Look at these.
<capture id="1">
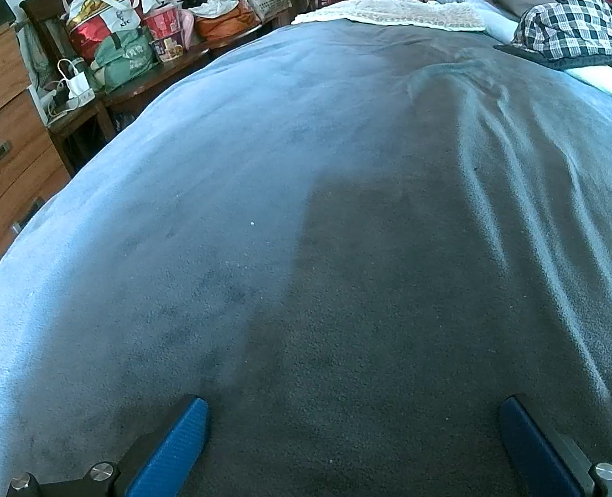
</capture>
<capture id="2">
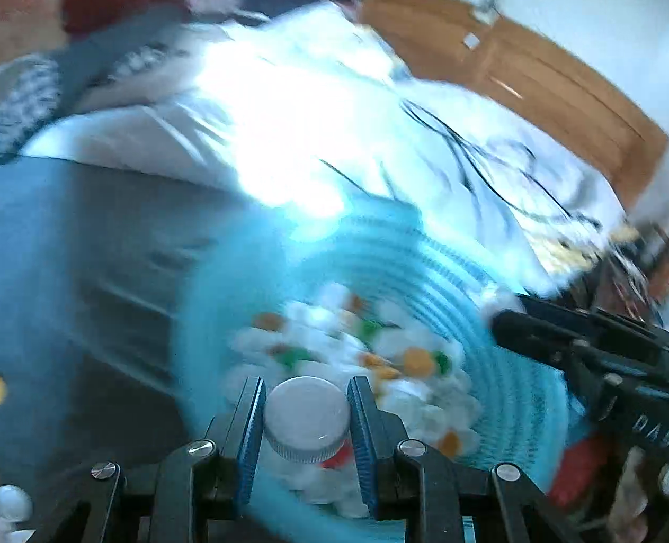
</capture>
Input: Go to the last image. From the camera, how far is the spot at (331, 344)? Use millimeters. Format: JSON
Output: {"result_mm": 304}
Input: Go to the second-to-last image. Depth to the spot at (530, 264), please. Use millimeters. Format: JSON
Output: {"result_mm": 126}
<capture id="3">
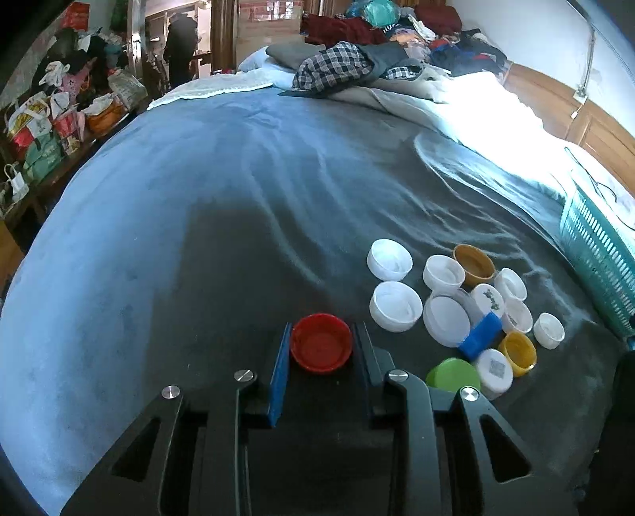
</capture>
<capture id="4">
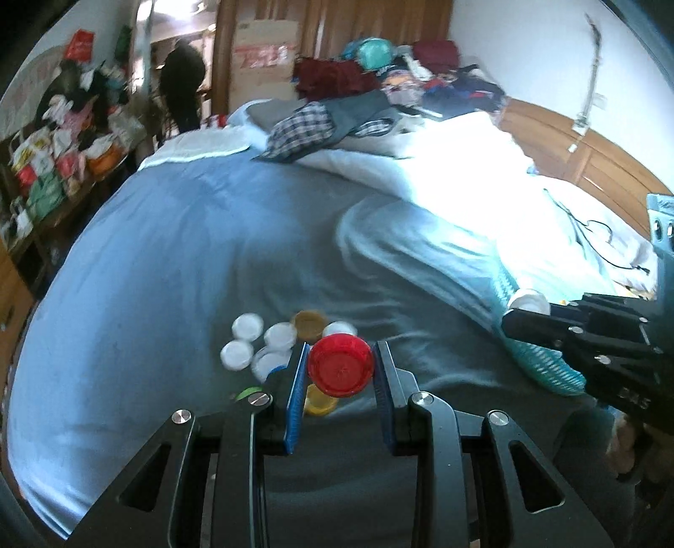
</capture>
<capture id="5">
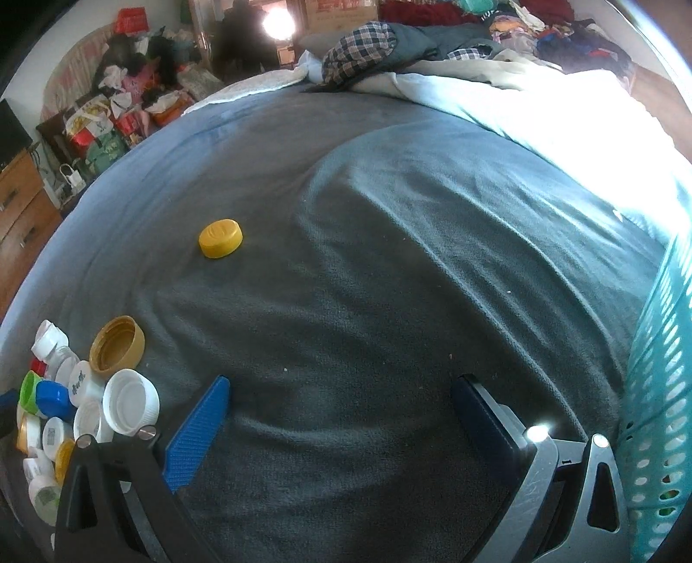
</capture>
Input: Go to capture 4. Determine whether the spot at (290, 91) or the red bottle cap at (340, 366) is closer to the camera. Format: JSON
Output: {"result": "red bottle cap at (340, 366)"}
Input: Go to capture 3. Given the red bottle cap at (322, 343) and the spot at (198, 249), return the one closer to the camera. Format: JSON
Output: {"result": "red bottle cap at (322, 343)"}
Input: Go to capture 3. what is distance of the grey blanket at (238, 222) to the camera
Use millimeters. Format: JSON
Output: {"result_mm": 175}
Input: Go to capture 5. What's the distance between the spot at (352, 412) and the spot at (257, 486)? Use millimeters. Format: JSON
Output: {"result_mm": 46}
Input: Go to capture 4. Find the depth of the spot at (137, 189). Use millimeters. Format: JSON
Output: {"result_mm": 495}
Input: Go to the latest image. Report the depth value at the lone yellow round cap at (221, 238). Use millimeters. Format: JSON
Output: {"result_mm": 153}
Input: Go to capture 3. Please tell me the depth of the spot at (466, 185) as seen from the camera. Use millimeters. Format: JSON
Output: {"result_mm": 275}
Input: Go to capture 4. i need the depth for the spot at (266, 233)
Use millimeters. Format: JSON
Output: {"result_mm": 423}
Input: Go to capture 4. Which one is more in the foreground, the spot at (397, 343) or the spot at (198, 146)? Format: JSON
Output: {"result": "spot at (397, 343)"}
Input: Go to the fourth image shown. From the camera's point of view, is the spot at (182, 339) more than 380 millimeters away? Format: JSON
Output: {"result": false}
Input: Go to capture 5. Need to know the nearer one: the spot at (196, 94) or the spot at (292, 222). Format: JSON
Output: {"result": "spot at (292, 222)"}
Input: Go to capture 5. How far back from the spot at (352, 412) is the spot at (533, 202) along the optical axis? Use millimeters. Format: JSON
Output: {"result_mm": 90}
